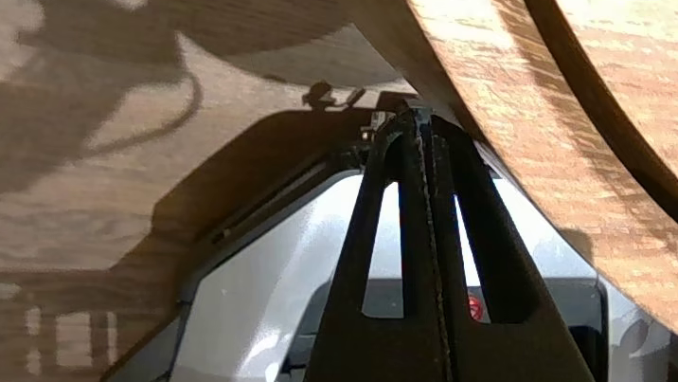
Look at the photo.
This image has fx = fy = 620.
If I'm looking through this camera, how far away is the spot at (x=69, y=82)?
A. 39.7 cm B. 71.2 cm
B

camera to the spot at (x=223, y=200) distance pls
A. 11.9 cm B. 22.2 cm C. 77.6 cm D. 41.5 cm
C

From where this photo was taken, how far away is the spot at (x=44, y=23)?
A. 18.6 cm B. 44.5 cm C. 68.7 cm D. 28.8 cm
C

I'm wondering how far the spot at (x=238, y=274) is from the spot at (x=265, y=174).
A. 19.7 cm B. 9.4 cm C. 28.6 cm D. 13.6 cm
C

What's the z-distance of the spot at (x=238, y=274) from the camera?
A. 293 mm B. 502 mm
B

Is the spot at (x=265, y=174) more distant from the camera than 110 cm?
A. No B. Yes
A

